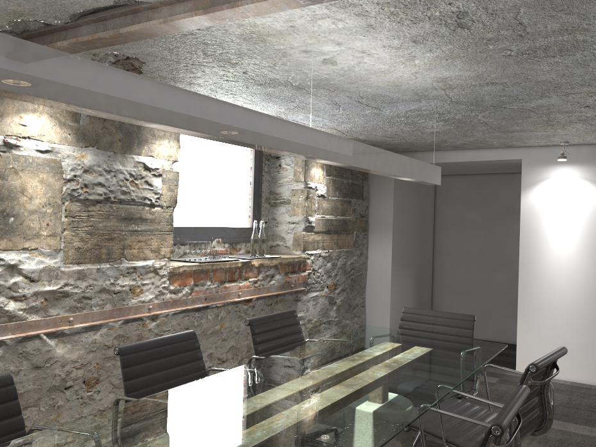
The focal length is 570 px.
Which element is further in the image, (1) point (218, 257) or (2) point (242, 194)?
(2) point (242, 194)

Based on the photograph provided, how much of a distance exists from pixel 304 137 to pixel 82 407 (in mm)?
2061

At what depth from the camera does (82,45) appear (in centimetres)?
226

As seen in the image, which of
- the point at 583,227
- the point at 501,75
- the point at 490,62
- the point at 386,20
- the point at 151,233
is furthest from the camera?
the point at 583,227

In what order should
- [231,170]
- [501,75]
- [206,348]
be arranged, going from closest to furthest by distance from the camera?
[501,75], [206,348], [231,170]

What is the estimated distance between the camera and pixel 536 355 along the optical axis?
5.31 m

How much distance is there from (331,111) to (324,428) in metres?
2.54

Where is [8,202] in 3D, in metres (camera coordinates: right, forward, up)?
(-1.40, 2.73, 0.10)

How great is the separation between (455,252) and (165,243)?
447cm

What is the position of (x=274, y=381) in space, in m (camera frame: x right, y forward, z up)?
(-0.10, 2.38, -0.66)

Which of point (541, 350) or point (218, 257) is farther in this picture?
point (541, 350)

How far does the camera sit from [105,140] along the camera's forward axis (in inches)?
126

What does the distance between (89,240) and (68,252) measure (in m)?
0.15

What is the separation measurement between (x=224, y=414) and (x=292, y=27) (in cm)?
148

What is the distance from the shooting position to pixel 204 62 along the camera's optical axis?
279 centimetres

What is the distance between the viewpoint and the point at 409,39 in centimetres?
234

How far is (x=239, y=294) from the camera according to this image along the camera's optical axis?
4226 millimetres

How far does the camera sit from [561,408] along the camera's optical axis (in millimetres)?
4381

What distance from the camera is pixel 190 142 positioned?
4.35 meters

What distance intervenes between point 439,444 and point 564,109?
2283 mm

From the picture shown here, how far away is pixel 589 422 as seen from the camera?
4.08m

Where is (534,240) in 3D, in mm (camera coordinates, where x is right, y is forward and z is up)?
(2218, 5328, -162)
